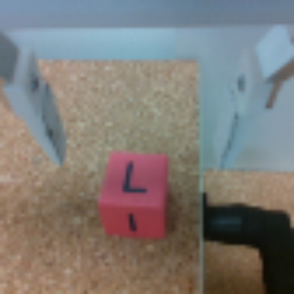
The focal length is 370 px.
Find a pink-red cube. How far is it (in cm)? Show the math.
Pixel: (134, 197)
Opposite edges: (133, 155), (133, 236)
Apparent size = 236 − 155 = 81 px
Real size ≈ 4.4 cm
Distance = focal length × real size ÷ apparent size = 370 × 4.4 ÷ 81 = 20.1 cm
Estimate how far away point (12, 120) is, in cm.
27.5
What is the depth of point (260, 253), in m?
0.272
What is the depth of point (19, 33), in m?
0.461
